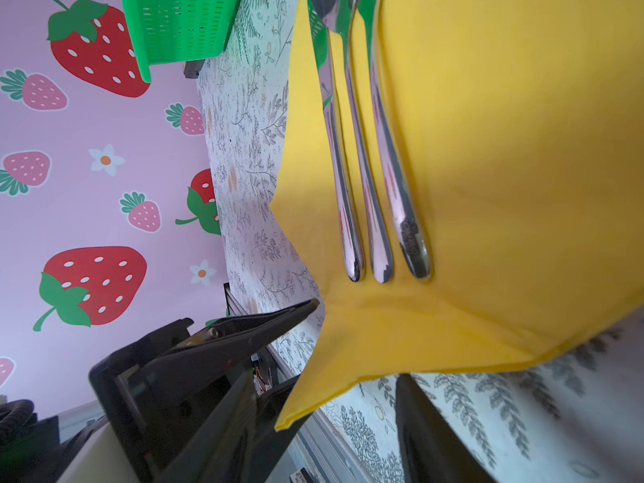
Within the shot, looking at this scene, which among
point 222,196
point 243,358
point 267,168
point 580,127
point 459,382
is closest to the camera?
point 580,127

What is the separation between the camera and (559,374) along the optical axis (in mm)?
78

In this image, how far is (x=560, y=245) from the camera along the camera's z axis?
0.233 feet

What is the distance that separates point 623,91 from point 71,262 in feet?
2.619

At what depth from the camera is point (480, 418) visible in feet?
0.342

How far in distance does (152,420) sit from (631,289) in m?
0.173

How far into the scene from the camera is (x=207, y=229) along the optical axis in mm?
704

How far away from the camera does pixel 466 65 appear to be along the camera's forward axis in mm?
84

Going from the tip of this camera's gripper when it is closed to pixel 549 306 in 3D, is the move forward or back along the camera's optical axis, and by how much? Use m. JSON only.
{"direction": "back", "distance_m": 0.020}

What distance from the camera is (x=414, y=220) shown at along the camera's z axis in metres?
0.109

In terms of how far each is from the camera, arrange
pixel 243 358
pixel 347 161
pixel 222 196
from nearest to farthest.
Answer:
pixel 243 358 < pixel 347 161 < pixel 222 196

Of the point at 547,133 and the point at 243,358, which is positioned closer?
the point at 547,133

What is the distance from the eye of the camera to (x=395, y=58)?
10.8 centimetres

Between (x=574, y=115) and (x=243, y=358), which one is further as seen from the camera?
(x=243, y=358)

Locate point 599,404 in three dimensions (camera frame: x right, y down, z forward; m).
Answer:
(0.074, 0.040, 0.071)

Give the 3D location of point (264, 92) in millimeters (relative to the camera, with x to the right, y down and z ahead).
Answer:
(-53, -130, 250)

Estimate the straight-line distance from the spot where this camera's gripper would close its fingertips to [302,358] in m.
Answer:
0.197

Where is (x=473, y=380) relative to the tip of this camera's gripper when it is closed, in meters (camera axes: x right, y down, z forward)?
(0.058, 0.001, 0.009)

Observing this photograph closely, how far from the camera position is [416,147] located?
0.106m

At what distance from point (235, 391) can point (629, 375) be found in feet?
0.340

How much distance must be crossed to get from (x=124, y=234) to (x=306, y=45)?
0.641 m

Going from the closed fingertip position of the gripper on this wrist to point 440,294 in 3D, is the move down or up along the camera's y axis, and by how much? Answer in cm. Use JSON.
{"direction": "up", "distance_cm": 2.8}

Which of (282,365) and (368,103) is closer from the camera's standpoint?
(368,103)

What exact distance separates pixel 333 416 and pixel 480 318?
0.604 feet

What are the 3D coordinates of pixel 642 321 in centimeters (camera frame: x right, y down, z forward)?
(7.4, 1.7, 6.2)

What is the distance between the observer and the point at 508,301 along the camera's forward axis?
3.37 inches

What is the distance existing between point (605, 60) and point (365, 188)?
0.091m
